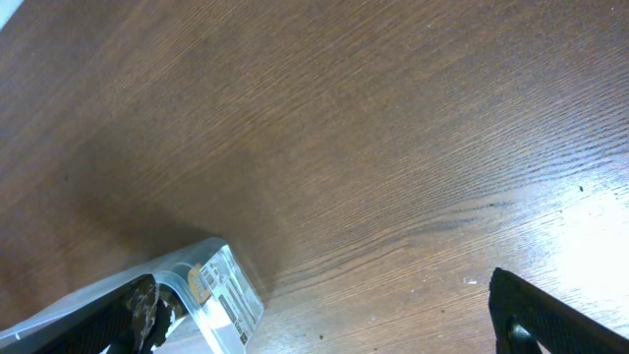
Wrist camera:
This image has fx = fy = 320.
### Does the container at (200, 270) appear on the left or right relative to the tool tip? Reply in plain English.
The lateral correction needed for the container is to the left.

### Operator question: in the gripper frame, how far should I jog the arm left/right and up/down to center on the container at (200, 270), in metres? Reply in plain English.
The in-plane displacement from the gripper axis to the container at (200, 270) amounts to 0.107 m to the left and 0.135 m down.

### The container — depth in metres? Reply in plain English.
From where the picture was taken, the container is about 0.301 m away.

